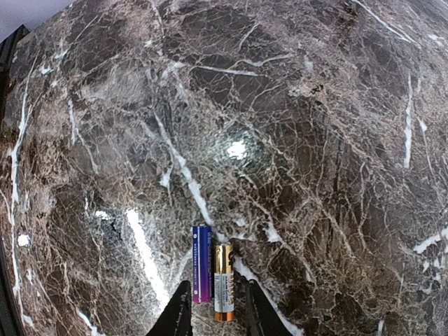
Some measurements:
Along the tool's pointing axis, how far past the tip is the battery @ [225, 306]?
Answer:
0.8 centimeters
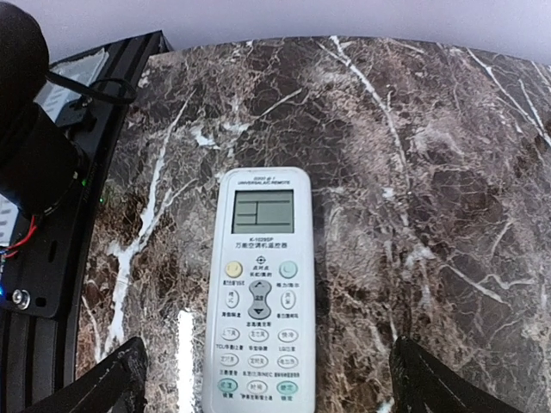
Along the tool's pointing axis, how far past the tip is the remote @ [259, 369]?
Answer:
1.0 centimeters
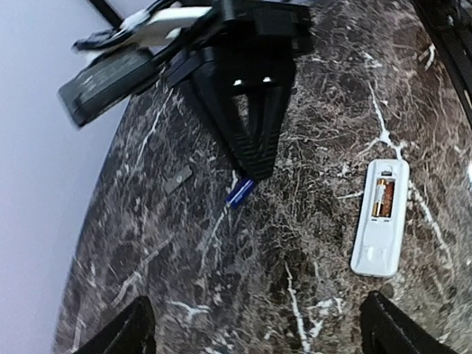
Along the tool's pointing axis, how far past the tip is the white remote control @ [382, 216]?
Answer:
17.8 centimeters
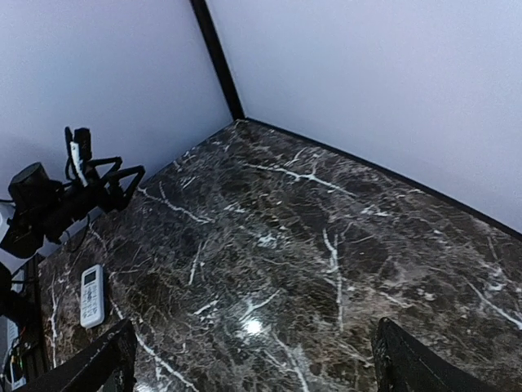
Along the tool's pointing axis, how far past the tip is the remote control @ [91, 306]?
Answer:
22.0 centimeters
